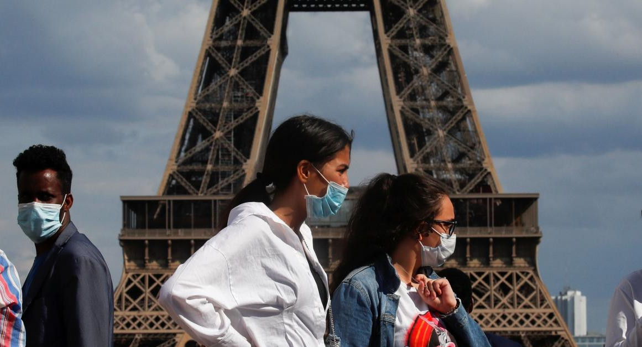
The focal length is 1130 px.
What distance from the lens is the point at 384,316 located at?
6.07 m

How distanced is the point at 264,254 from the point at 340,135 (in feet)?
2.84

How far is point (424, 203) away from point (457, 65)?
3633 cm

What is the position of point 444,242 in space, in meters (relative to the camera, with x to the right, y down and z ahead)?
(0.71, 0.39, 6.45)

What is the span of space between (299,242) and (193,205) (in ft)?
112

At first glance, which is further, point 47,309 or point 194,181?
point 194,181

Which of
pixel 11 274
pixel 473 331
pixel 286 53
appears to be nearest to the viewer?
pixel 11 274

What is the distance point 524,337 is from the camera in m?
37.1

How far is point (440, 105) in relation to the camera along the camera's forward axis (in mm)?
42219

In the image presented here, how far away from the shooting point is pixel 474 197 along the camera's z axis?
130ft

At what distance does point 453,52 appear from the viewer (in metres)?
42.5

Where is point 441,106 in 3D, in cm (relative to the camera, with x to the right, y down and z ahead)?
(453, -251, 4231)

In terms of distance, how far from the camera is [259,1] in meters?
43.4

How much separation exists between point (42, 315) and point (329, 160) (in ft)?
5.38

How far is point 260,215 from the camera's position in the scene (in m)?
5.36

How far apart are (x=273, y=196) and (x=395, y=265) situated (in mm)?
1000

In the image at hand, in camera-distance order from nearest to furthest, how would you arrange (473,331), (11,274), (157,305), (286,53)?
(11,274) → (473,331) → (157,305) → (286,53)

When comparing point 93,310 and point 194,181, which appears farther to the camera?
point 194,181

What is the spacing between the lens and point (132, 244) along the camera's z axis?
3931cm

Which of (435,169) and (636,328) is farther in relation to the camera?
(435,169)

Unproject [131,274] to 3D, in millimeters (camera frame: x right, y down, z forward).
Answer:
(-6451, 3452, 38406)

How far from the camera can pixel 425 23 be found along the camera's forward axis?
43094 mm

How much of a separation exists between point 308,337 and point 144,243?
1360 inches
